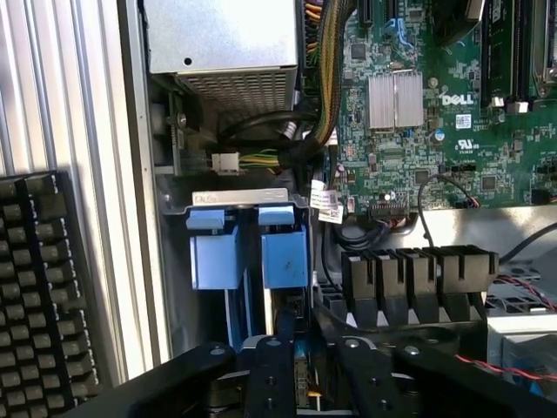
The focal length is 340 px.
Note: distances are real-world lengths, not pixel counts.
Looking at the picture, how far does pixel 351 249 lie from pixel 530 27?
23.0 centimetres

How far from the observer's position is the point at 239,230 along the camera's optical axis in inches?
6.87

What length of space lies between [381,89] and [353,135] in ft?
0.139

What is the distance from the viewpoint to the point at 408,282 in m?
0.230

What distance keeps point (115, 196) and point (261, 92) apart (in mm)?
206

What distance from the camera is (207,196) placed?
0.160 meters

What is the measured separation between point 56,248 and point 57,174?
6.5 cm

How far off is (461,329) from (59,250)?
321 mm

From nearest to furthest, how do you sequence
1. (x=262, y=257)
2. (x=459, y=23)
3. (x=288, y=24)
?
(x=288, y=24) < (x=262, y=257) < (x=459, y=23)

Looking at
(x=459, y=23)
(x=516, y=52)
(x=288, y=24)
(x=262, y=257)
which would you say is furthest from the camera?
(x=516, y=52)

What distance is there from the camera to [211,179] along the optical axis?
22.0 centimetres

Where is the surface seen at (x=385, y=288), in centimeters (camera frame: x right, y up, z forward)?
(7.2, -5.1, 22.8)

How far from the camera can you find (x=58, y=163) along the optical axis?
1.043ft

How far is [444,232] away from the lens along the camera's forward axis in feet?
1.022

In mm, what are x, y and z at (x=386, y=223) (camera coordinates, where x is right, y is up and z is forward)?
(93, -9, 294)

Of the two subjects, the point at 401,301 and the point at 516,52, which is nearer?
the point at 401,301

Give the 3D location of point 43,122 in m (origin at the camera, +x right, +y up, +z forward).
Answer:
(-0.217, 0.084, 0.314)

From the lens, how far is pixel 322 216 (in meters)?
0.240

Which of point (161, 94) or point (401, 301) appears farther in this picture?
point (401, 301)

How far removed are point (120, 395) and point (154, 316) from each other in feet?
0.245

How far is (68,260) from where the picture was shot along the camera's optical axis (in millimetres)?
301

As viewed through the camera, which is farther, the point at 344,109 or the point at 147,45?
the point at 344,109

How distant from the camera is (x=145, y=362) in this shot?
1.138ft
